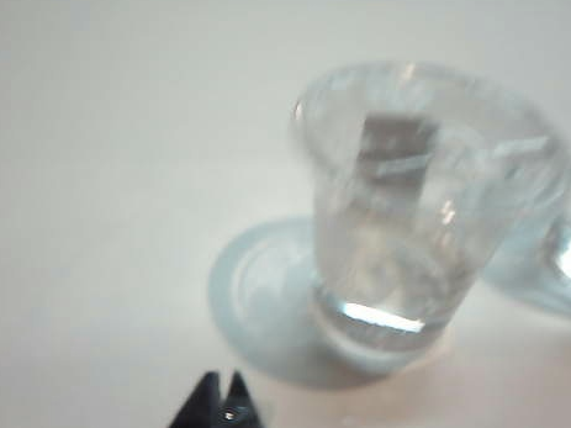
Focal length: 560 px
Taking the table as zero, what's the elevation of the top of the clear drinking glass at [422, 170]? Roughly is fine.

About 108 mm

